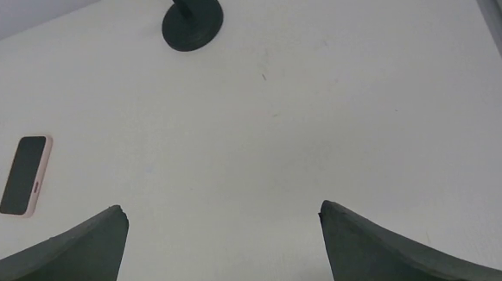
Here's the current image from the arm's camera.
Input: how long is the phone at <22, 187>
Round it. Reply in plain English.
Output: I make the phone at <22, 187> about 0.15 metres.
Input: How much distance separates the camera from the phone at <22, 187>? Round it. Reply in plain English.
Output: 0.58 metres, roughly.
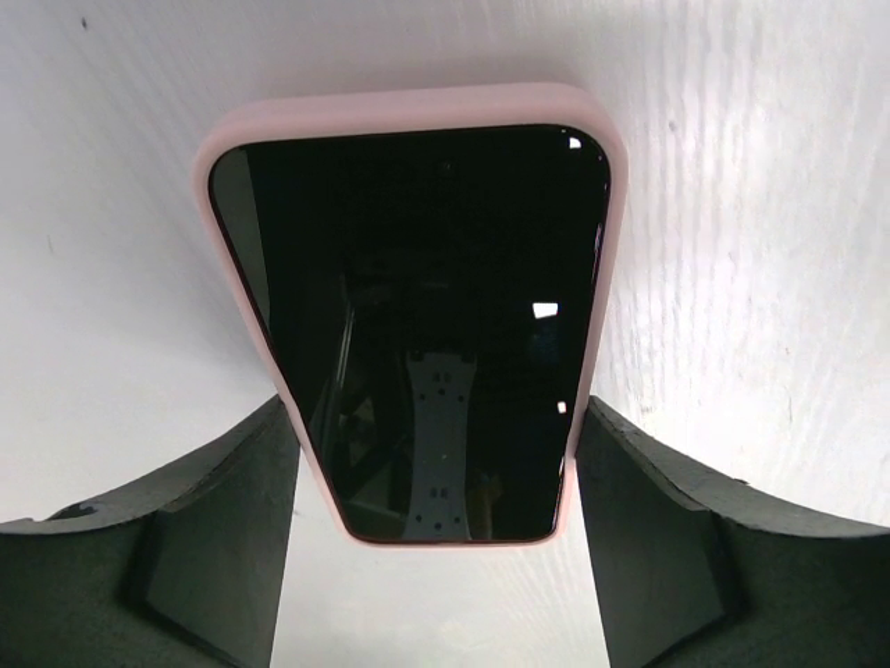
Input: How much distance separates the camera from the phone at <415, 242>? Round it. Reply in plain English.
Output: 0.10 metres, roughly.
